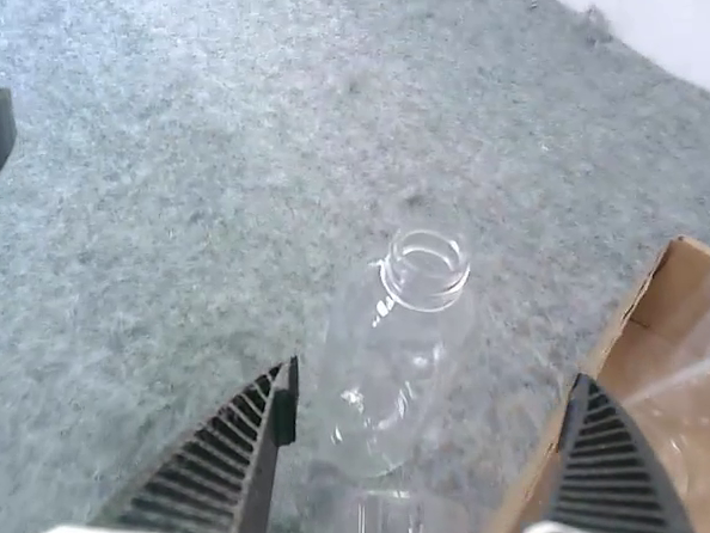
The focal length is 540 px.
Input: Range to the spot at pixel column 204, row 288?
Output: roughly 0.25 m
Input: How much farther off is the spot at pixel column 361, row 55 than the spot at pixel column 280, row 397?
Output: roughly 0.24 m
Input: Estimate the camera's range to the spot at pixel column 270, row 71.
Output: roughly 0.34 m
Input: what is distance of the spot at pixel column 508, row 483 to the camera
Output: roughly 0.20 m
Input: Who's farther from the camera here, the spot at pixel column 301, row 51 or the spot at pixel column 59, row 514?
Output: the spot at pixel column 301, row 51
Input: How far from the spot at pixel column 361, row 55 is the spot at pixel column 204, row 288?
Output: roughly 0.20 m
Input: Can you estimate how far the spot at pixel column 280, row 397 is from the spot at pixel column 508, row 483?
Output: roughly 0.13 m
